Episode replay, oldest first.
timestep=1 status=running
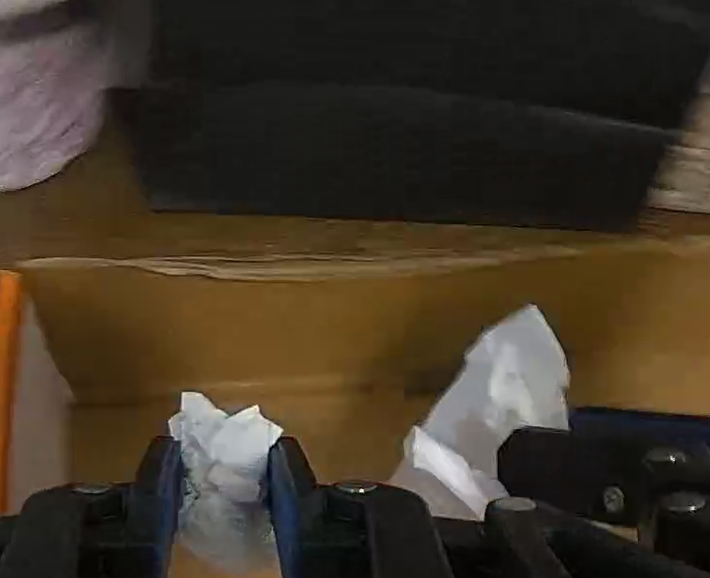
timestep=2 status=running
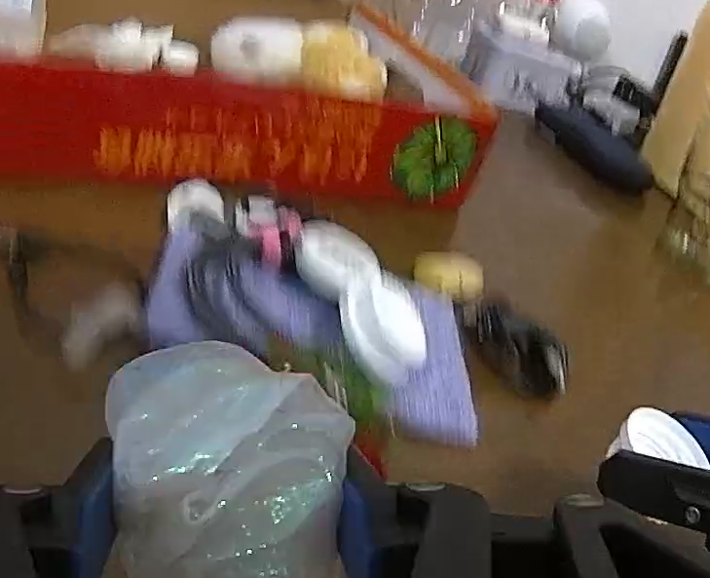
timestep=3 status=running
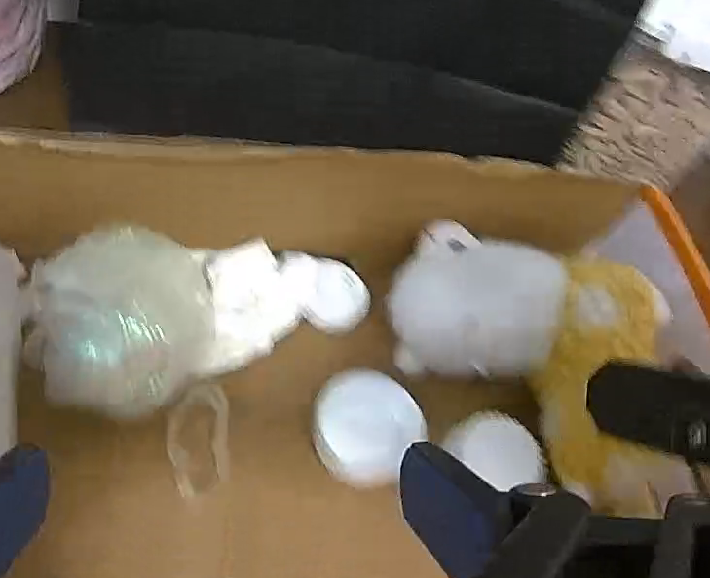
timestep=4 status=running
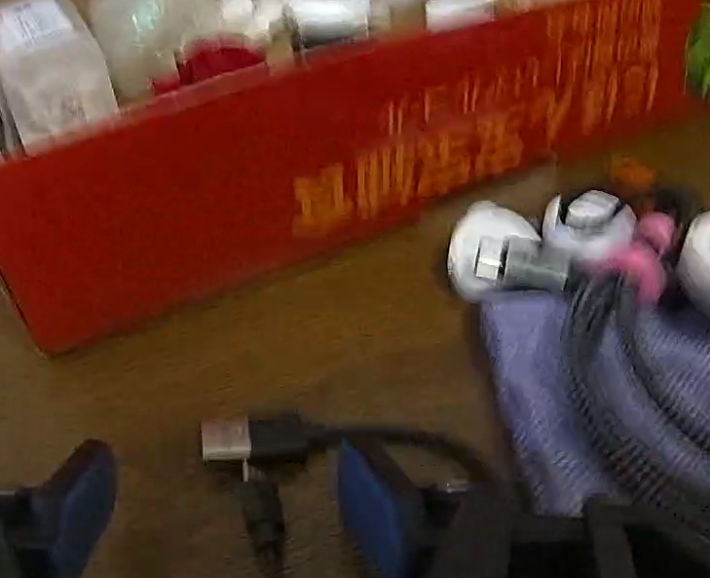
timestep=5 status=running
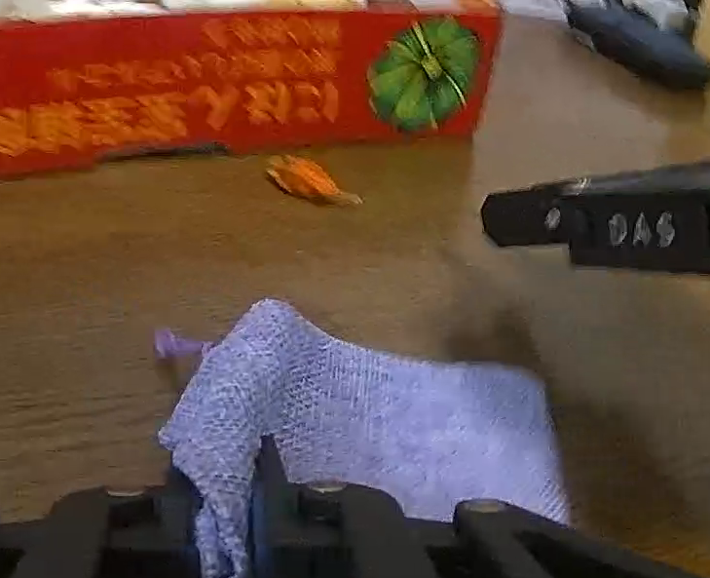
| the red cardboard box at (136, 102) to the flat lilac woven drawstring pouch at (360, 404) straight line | 16.4 cm |
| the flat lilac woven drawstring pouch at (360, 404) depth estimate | 19.5 cm |
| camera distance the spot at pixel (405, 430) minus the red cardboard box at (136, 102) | -8.8 cm |
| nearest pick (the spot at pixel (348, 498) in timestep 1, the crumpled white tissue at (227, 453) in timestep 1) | the spot at pixel (348, 498) in timestep 1 |
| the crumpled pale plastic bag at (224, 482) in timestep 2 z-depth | 12.3 cm |
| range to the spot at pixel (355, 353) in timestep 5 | 20.8 cm |
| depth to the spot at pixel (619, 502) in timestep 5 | 19.2 cm |
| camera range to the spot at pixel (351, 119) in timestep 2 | 38.8 cm |
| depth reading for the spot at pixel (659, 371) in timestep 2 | 39.1 cm |
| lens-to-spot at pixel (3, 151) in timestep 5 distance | 26.9 cm |
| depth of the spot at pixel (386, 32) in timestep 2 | 54.4 cm |
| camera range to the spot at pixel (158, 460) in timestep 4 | 17.9 cm |
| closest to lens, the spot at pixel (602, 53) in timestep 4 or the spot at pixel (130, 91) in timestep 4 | the spot at pixel (602, 53) in timestep 4 |
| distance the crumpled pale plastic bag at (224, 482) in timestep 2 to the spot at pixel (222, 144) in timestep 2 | 27.1 cm |
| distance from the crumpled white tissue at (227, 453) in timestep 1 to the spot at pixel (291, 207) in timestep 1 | 20.7 cm |
